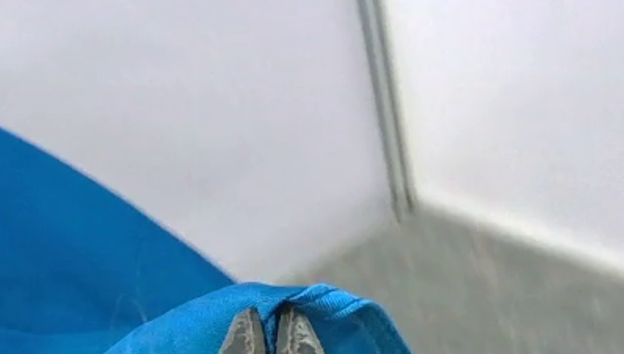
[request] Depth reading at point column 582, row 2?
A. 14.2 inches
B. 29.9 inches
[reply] B
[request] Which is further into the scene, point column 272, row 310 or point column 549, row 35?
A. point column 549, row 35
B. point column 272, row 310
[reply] A
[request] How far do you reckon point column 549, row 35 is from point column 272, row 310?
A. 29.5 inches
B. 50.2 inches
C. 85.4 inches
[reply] A
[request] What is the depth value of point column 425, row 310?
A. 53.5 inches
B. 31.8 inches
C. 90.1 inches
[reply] B
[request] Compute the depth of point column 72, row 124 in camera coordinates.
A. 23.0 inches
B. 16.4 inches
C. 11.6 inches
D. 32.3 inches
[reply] D
